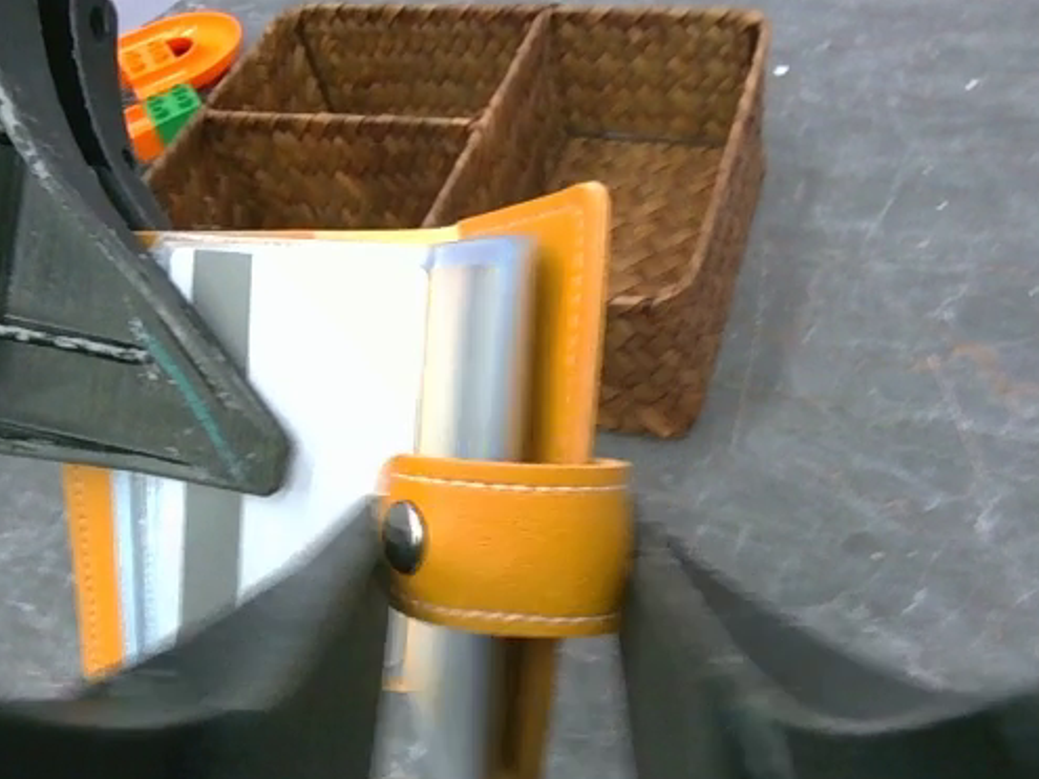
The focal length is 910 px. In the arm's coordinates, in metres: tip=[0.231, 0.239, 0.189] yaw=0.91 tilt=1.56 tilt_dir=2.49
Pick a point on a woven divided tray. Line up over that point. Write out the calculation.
Woven divided tray: at (513, 108)
Where the gripper would land: (502, 512)
Error right in the picture ≈ -0.019 m
Error up in the picture ≈ 0.287 m
Picture right, in the arm's axes = (cos(yaw), sin(yaw)) = (cos(0.91), sin(0.91)) = (0.614, 0.790)
Picture up, in the arm's axes = (-sin(yaw), cos(yaw)) = (-0.790, 0.614)
Move = error right × picture right + error up × picture up = -0.019 × (0.614, 0.790) + 0.287 × (-0.790, 0.614) = (-0.238, 0.161) m
Target = tip + move = (0.231, 0.239) + (-0.238, 0.161) = (-0.007, 0.400) m
Length of the move = √((-0.238)² + 0.161²) = 0.287 m
Lined up before moving (within 0.02 m)? 0.287 ≥ 0.02, so no
